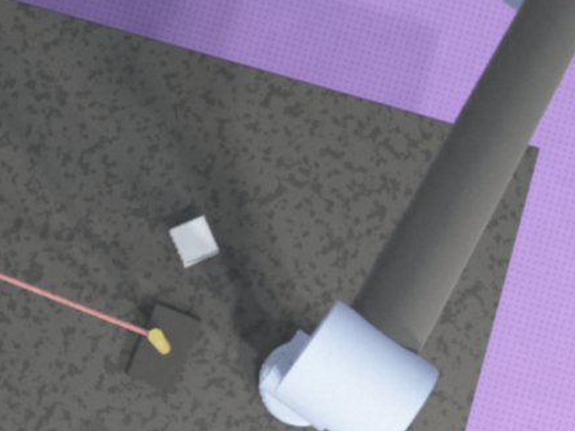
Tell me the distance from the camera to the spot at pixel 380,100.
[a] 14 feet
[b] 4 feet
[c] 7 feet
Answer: c
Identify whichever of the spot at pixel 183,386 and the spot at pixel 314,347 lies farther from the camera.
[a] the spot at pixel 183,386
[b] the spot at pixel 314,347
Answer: a
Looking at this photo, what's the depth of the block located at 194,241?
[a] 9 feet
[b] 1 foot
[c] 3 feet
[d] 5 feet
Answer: d
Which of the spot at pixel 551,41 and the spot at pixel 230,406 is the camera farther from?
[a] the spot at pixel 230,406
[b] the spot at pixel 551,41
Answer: a
